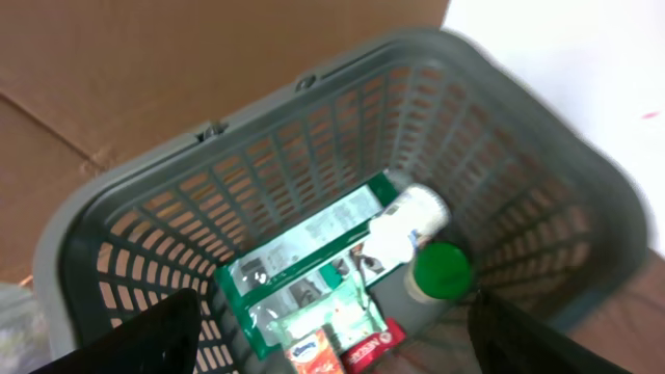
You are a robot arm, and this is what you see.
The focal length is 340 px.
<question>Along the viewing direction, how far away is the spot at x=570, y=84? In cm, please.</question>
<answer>Approximately 49.9 cm</answer>
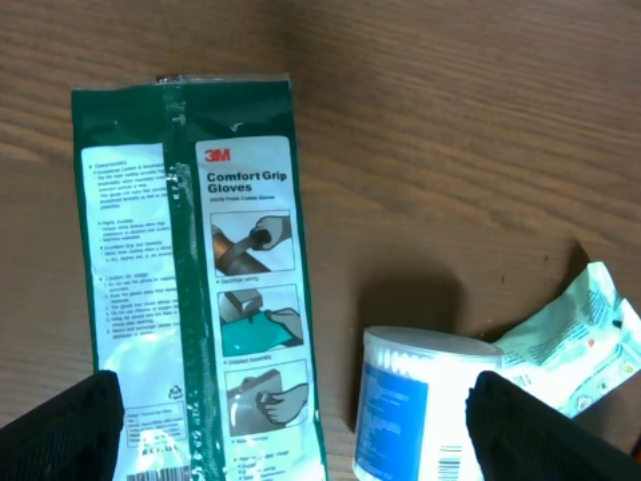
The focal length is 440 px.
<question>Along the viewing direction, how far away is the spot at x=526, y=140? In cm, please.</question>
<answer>Approximately 32.9 cm</answer>
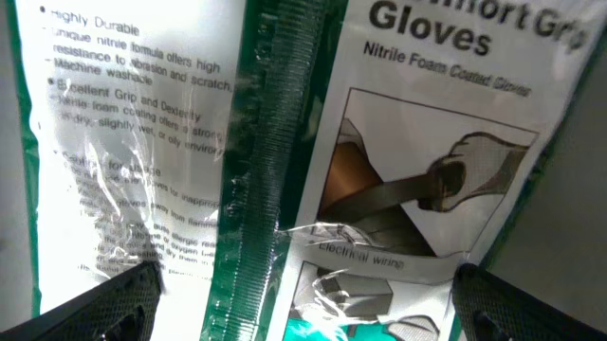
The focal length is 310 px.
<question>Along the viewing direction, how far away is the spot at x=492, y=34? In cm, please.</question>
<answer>Approximately 6.7 cm</answer>
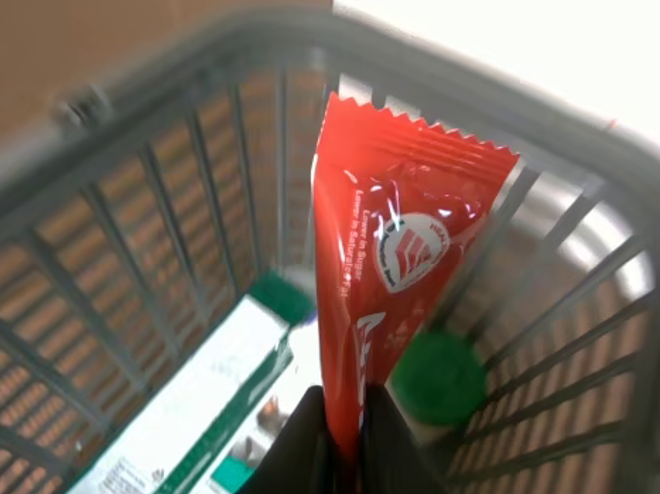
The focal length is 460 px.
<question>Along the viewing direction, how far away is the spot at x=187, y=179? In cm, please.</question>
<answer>Approximately 29.5 cm</answer>
